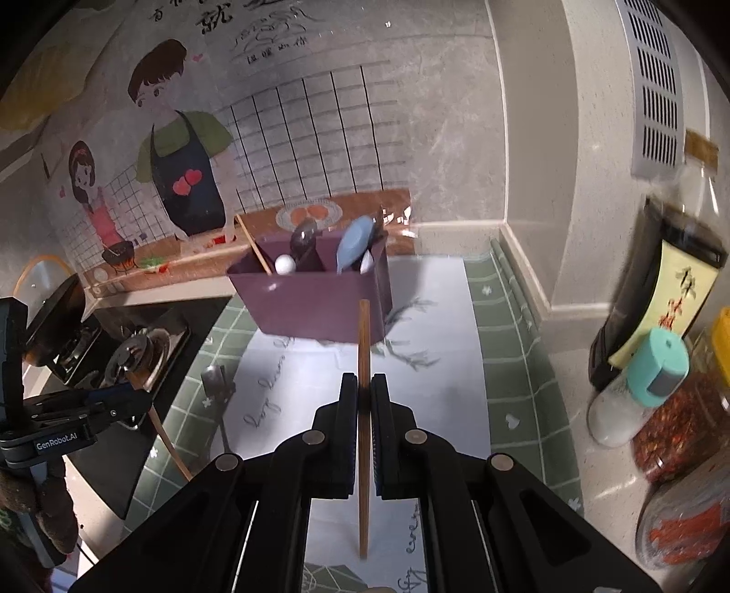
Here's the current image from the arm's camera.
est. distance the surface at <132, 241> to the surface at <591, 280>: 88.0 centimeters
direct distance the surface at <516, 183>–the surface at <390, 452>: 37.1 centimeters
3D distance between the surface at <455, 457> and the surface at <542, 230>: 27.7 centimeters
